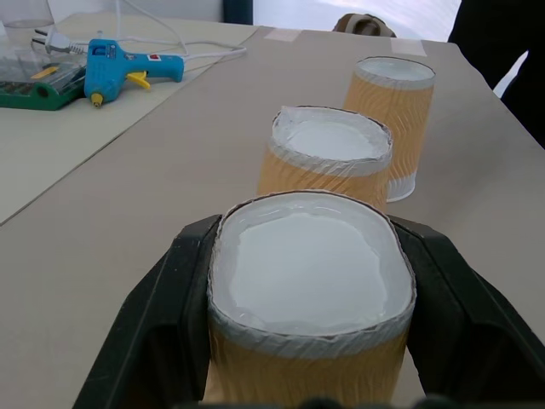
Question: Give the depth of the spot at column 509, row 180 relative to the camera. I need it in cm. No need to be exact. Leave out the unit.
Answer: 27

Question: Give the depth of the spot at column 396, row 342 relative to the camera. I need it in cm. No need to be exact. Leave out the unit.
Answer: 7

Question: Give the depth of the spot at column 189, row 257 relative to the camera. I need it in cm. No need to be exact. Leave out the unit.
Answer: 7

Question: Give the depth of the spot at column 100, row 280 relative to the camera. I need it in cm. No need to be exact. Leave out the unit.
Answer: 18

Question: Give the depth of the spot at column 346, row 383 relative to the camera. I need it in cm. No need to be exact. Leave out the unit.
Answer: 6

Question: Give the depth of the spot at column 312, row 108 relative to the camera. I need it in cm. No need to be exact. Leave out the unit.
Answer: 15

